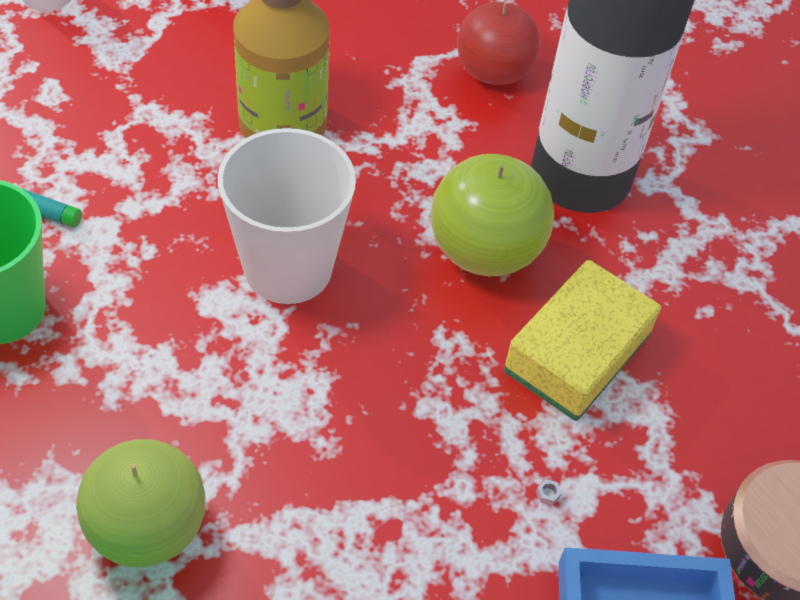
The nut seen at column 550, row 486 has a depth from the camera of 0.73 meters.
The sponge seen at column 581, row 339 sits 0.75 meters from the camera.
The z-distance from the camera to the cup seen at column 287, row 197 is 0.80 meters.
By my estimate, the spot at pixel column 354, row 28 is 0.96 meters from the camera.
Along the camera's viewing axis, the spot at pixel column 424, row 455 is 0.74 meters out.
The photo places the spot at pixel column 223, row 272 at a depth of 0.81 meters.
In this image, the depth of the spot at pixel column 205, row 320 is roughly 0.79 meters.
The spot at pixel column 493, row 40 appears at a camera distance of 0.89 meters.
